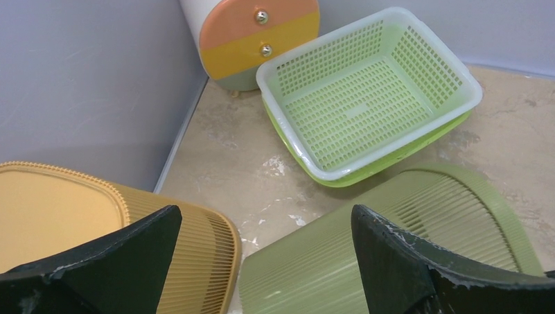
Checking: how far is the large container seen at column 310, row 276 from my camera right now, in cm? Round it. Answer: approx. 31cm
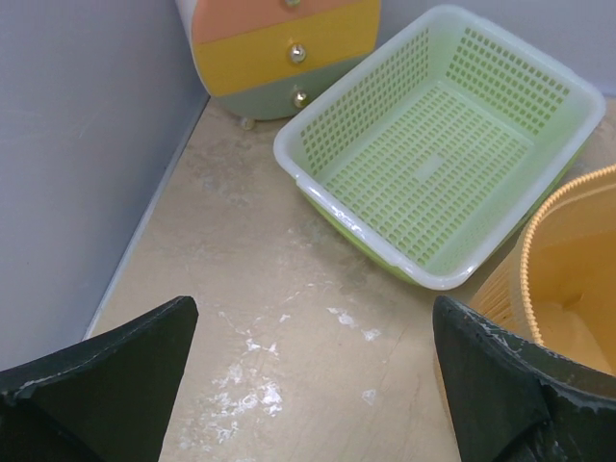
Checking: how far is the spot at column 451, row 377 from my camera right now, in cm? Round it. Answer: approx. 12cm
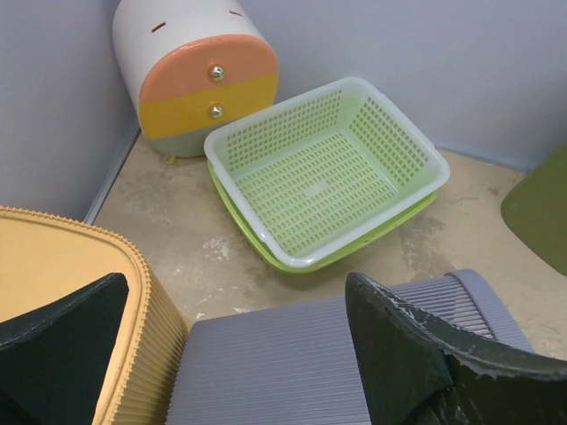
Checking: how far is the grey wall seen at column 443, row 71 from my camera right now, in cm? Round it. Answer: approx. 70cm
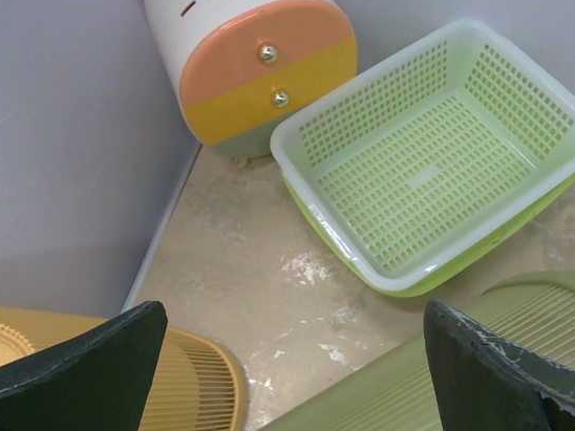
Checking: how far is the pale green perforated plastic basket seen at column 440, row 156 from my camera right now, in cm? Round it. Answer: approx. 65cm
